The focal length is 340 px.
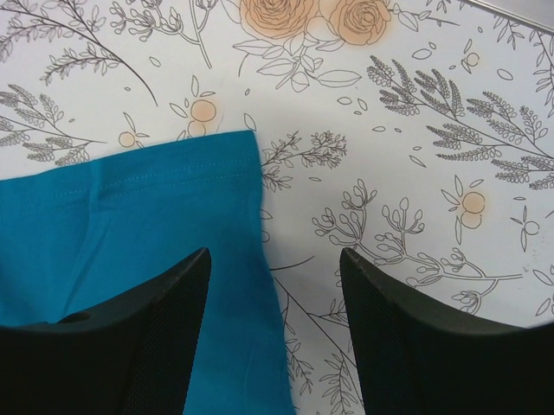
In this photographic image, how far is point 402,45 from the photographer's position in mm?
160

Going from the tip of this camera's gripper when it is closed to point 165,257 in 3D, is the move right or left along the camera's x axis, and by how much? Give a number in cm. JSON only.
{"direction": "left", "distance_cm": 5.5}

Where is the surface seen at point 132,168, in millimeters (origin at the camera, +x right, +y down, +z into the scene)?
(-73, -22, 171)

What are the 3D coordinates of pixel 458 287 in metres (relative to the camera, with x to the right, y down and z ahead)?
(0.087, 0.037, 0.163)

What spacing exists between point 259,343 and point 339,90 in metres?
0.132

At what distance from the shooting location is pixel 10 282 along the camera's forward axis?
17.8 centimetres

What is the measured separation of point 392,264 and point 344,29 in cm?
11.6

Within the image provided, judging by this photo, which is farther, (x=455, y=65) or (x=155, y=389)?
(x=455, y=65)

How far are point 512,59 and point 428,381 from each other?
0.533ft

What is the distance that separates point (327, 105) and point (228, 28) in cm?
6.2

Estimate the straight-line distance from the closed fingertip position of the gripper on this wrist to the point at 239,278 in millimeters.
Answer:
31

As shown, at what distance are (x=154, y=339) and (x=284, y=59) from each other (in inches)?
5.43

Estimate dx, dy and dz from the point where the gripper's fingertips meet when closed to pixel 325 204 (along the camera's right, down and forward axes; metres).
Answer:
(0.025, -0.022, 0.017)

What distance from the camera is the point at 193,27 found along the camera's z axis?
168 millimetres

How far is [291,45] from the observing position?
16.4cm

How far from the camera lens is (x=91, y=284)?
0.176m

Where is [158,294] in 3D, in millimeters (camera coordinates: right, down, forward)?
(-32, 22, 91)

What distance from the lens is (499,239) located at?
161 mm

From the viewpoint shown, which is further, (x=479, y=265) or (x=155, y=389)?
(x=479, y=265)

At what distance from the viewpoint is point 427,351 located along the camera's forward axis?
62mm

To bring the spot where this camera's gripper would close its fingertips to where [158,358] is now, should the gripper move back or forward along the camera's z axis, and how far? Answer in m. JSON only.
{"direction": "back", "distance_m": 0.064}

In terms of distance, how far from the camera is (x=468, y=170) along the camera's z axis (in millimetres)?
160

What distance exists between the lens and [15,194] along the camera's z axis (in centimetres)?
17.7

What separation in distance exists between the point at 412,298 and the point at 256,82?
125mm

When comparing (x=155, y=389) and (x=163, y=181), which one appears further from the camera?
(x=163, y=181)
